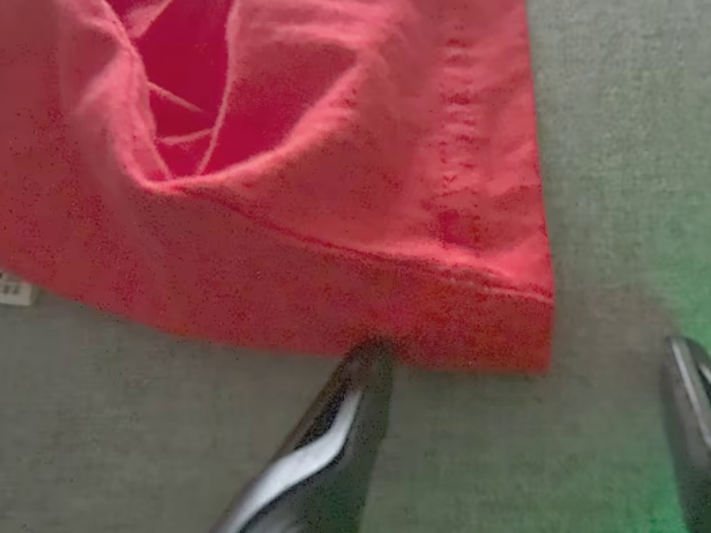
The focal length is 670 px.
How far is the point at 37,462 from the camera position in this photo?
13.1cm

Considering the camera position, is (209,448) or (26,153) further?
(26,153)

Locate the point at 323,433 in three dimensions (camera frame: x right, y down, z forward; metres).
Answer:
(-0.004, 0.022, 0.091)

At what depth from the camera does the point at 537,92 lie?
134 millimetres

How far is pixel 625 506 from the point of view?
9.4 centimetres

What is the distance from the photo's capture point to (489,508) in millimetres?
101

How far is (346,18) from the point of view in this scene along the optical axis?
14.1 centimetres

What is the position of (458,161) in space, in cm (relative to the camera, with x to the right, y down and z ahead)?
(1.9, -2.0, 12.5)

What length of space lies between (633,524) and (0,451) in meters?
0.11

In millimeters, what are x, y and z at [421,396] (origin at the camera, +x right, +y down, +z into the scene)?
(11, 22, 112)

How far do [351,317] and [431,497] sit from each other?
0.03 metres

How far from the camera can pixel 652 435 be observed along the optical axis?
9.6cm

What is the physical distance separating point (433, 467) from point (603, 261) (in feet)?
0.15

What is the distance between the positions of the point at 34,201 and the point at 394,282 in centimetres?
8.6

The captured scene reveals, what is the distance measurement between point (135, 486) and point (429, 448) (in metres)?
0.05

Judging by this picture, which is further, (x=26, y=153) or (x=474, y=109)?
(x=26, y=153)

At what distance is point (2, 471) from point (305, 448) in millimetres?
72

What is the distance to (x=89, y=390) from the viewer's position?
132 mm

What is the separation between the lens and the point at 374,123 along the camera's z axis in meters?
0.12

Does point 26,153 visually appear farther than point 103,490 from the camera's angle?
Yes

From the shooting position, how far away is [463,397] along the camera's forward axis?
0.11m
